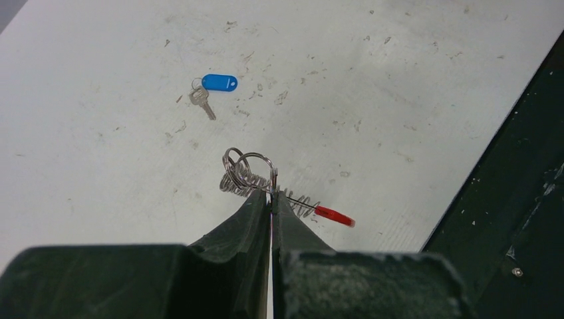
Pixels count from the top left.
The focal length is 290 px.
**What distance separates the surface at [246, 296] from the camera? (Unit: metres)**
0.070 m

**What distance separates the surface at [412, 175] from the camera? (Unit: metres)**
0.315 m

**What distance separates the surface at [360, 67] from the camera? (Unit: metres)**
0.349 m

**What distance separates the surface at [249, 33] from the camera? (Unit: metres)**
0.386 m

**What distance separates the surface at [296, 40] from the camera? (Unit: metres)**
0.372 m

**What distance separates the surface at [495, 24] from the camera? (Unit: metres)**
0.329 m

